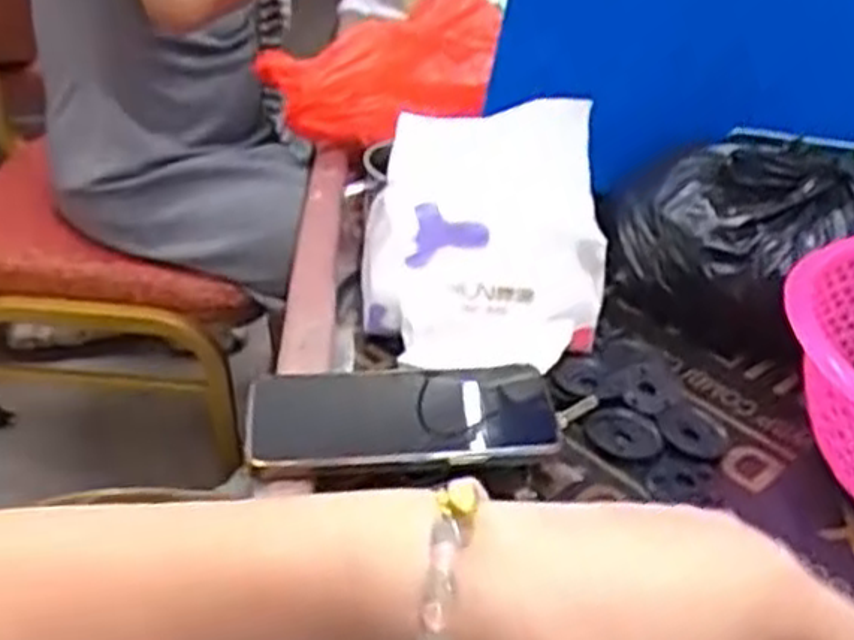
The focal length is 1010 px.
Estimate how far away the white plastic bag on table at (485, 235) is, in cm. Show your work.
Edges: (538, 99), (540, 372)
Actual size ≈ 17.0 cm
Size in pixels = √((540 − 538)² + (372 − 99)²) = 273 px
Depth = focal length × actual size / size in pixels = 1010 × 17.0 / 273 = 62.9 cm
